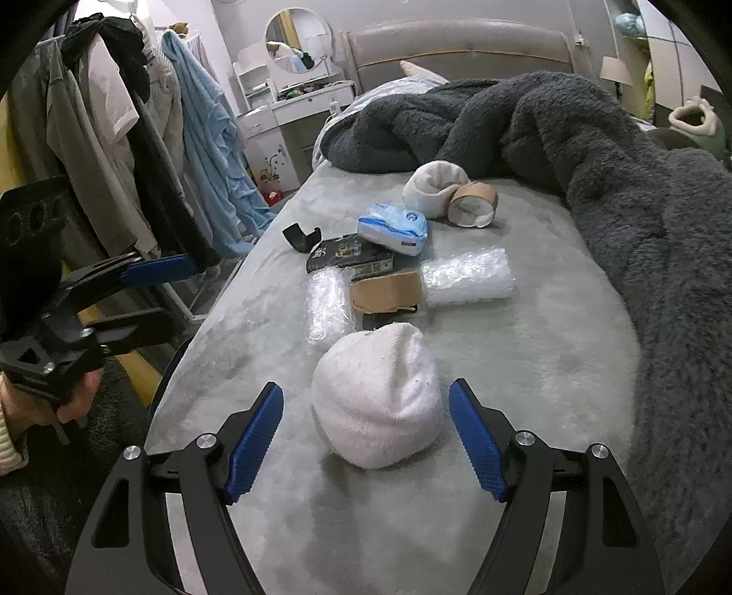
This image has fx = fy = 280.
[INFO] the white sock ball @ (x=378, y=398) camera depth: 10.1 cm
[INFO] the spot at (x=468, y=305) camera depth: 18.3 cm
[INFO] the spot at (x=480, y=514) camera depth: 9.0 cm
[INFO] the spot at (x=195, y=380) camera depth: 19.4 cm
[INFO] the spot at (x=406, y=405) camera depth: 10.1 cm
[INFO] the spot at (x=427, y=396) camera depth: 10.6 cm
